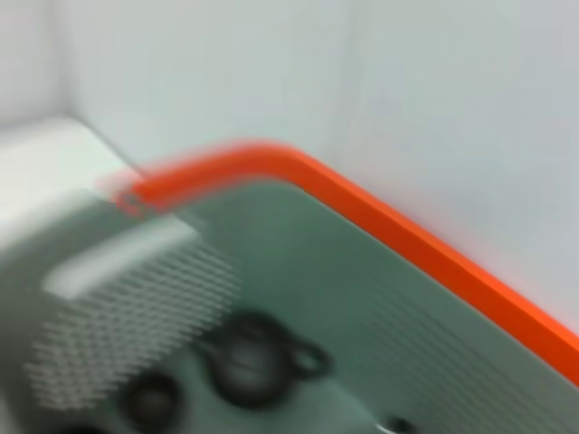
proximity winner the spot at (276, 408) vs the spot at (461, 233)	spot at (461, 233)
closest between the spot at (264, 307) and the spot at (175, 208)	spot at (175, 208)
camera depth of the spot at (118, 391) (inches)	17
depth to the spot at (27, 90) (inches)	25
point-to-point distance the spot at (175, 208)–the spot at (27, 90) (inches)	14
